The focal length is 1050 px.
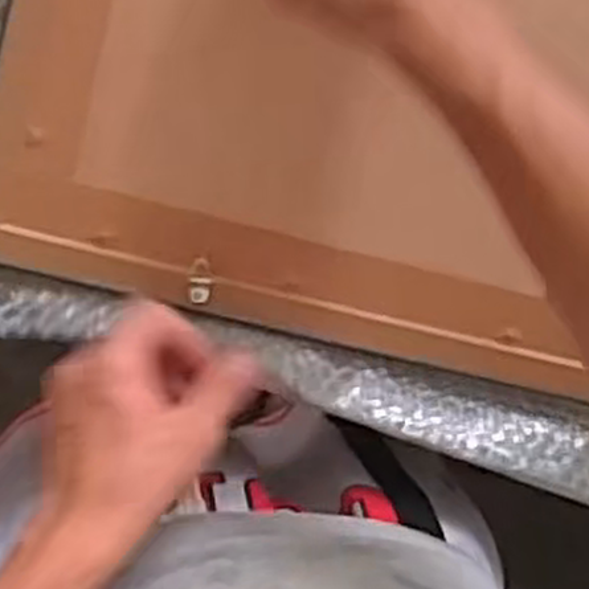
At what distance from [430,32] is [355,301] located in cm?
16.5

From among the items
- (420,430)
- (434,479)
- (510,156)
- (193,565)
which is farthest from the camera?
(434,479)

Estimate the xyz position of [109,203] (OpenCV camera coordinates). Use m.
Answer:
(-0.097, -0.048, 0.550)

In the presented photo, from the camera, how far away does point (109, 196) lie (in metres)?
0.550

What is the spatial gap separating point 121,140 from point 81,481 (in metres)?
0.194

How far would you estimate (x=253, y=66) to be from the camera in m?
0.560

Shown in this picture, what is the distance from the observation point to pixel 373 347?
21.94 inches

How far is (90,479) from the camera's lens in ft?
1.446

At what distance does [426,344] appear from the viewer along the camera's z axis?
0.554m

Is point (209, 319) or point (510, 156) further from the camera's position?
point (209, 319)

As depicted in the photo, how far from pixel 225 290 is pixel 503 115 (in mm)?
197

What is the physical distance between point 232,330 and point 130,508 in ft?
0.424

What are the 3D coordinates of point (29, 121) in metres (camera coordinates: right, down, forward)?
(-0.137, -0.090, 0.545)

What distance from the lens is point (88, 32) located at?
1.779ft

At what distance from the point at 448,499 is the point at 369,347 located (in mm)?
157

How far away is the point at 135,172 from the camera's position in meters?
0.557

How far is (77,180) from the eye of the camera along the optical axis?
1.803ft

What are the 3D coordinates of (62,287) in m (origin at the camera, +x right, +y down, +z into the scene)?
(-0.121, -0.004, 0.554)

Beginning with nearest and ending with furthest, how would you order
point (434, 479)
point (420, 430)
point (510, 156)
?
point (510, 156) < point (420, 430) < point (434, 479)

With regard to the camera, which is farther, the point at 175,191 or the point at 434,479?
the point at 434,479

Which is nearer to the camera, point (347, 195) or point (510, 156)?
point (510, 156)

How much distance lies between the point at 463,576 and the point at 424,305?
0.140 meters

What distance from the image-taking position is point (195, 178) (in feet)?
1.852
